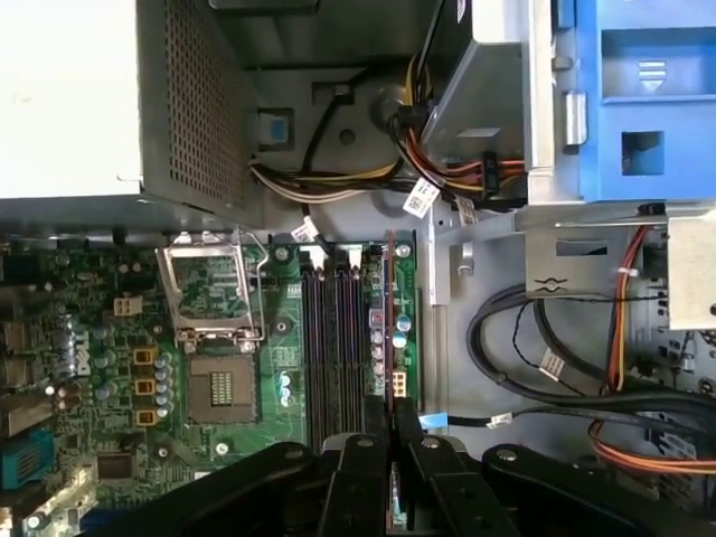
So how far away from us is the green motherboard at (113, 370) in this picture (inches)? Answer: I'd say 10.4 in.
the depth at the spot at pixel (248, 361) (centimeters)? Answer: Estimated at 26.3 cm.
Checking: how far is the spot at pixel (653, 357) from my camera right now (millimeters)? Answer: Roughly 270 mm.
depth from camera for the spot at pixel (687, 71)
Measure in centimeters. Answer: 11.3 cm or so.
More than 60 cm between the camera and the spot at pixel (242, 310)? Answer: no
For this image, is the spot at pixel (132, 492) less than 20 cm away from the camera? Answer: no
